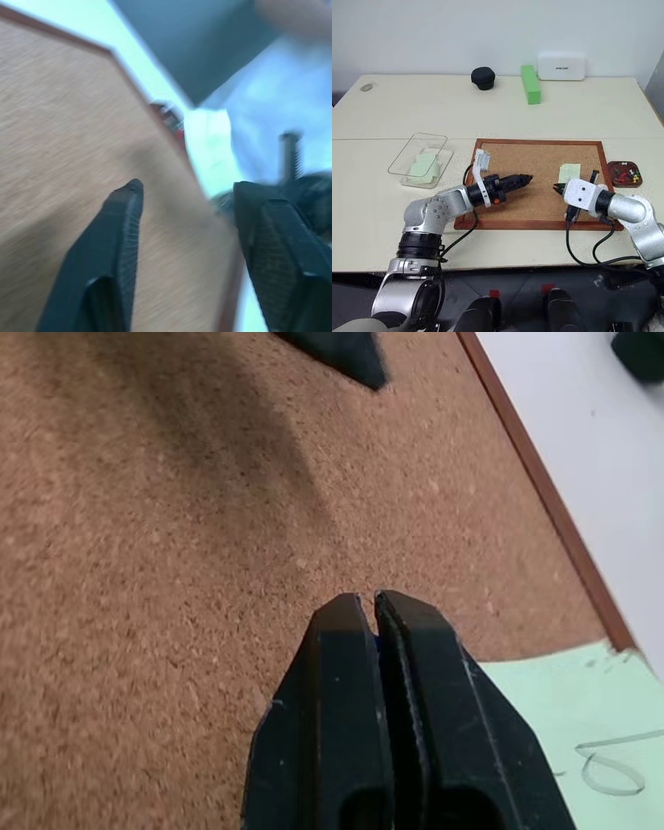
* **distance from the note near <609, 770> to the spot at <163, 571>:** 16.9 cm
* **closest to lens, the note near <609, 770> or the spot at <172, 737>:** the spot at <172, 737>
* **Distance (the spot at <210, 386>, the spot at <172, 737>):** 11.2 cm
